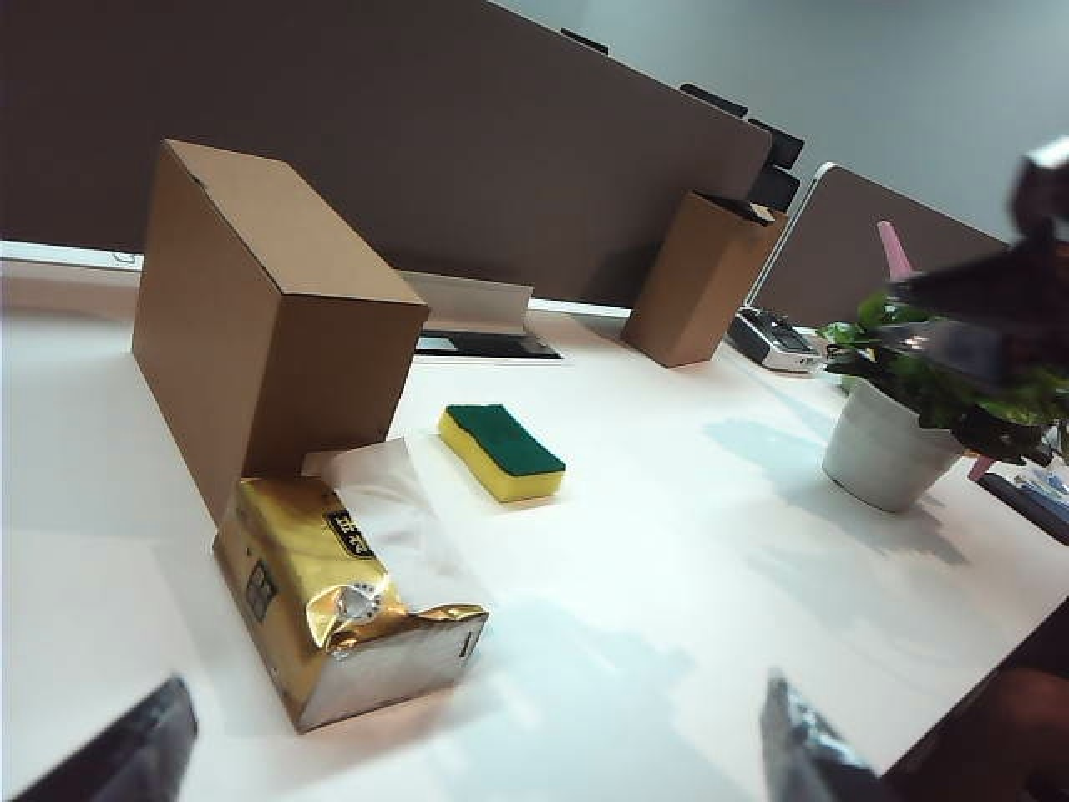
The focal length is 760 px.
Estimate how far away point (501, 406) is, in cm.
71.9
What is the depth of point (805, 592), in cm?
70.2
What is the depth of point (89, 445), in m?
0.496
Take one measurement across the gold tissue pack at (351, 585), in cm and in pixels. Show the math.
Real span ≈ 13.7 cm
Opposite edges: (303, 479), (403, 699)
Span in the image = √((403 − 303)² + (699 − 479)²) = 242 px
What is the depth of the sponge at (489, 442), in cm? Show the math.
Real span ≈ 11.7 cm
Opposite edges: (450, 406), (545, 495)
Span in the image = √((545 − 450)² + (495 − 406)²) = 130 px
Distance from the camera = focal length × real span ÷ span in the image = 760 × 11.7 ÷ 130 = 68.4 cm
